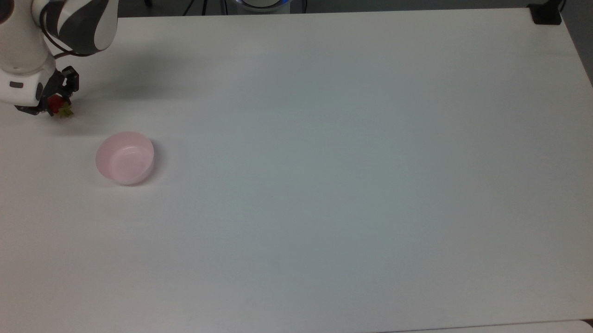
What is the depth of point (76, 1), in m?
0.676
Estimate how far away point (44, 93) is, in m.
0.810
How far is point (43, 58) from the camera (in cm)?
72.9
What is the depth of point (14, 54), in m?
0.667
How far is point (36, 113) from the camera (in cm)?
88.0
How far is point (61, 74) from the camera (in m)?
0.860
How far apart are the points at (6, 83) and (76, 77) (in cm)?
16.7
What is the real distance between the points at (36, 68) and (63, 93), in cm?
16.3
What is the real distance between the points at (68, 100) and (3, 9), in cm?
33.5
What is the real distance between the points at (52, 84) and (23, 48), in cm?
14.5
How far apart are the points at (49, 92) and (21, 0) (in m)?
0.215
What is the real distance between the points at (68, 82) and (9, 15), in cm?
30.3
